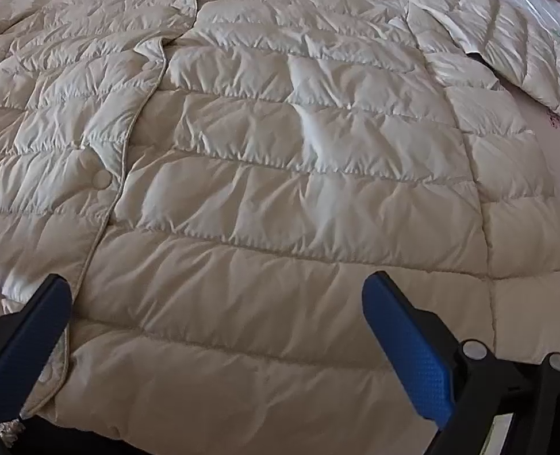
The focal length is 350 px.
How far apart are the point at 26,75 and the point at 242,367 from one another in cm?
28.0

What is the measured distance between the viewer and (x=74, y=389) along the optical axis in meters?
0.116

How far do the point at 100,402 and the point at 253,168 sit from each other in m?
0.133

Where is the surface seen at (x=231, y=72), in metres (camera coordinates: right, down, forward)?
(-0.030, -0.102, 0.216)

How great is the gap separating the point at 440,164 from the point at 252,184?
0.103 meters

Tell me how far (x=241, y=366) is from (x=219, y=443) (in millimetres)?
32

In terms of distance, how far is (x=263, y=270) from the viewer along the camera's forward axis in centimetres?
14.7

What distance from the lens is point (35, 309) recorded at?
7.8 centimetres

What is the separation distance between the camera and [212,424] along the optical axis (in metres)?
0.116

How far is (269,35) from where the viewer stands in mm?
246

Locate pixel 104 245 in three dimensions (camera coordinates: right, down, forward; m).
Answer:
(-0.080, 0.010, 0.150)

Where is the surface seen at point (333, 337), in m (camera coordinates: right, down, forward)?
(0.022, 0.043, 0.134)

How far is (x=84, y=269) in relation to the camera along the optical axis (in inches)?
5.63

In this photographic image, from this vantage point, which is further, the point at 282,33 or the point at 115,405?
the point at 282,33

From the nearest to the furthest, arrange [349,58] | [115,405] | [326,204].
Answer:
[115,405] < [326,204] < [349,58]

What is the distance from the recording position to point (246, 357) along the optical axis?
130mm

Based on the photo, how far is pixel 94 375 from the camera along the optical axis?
120mm

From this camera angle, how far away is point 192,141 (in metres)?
0.186

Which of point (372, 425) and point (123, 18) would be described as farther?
point (123, 18)

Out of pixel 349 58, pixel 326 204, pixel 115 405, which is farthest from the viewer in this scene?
pixel 349 58

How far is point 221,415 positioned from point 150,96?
0.181m

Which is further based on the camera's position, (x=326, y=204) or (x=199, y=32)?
(x=199, y=32)

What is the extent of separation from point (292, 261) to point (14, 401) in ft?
0.379
